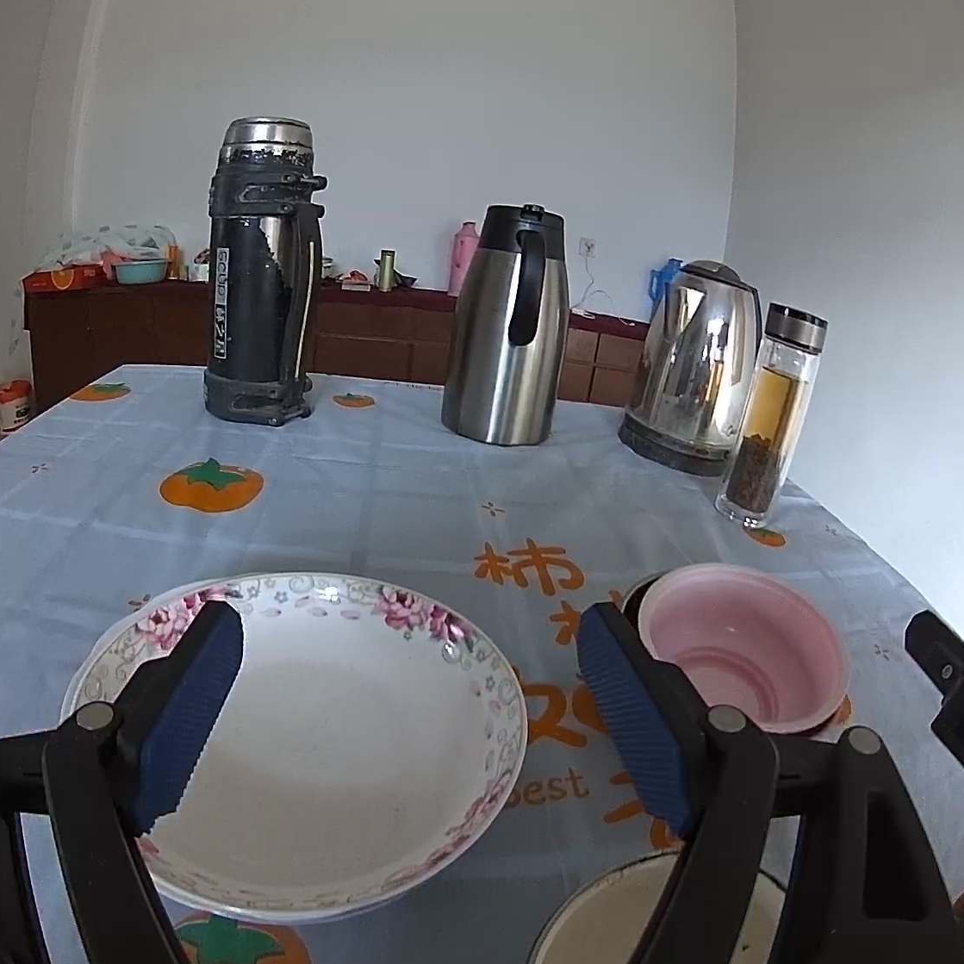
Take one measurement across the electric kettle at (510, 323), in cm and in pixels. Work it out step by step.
True size ≈ 12.2 cm
Edge pixels: (456, 316), (566, 332)
Size in the image = sqrt((566 - 456)^2 + (332 - 316)^2) = 111 px
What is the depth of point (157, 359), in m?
2.212
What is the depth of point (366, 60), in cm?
200.8
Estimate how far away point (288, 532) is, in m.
0.371
